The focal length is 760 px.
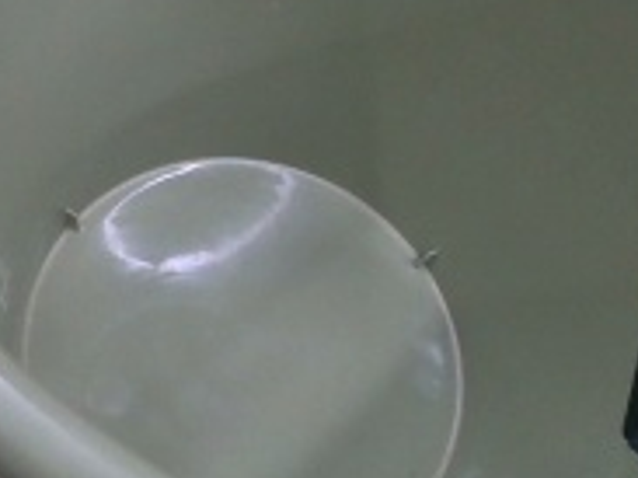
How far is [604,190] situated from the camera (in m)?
0.192

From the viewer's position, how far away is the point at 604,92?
19.1 centimetres

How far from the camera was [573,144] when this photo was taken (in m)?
0.195

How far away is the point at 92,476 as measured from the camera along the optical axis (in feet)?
0.193

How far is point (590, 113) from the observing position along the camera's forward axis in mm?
193

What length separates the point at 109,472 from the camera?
59 mm

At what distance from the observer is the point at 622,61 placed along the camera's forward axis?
19.0 cm

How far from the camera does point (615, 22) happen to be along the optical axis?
0.189 metres
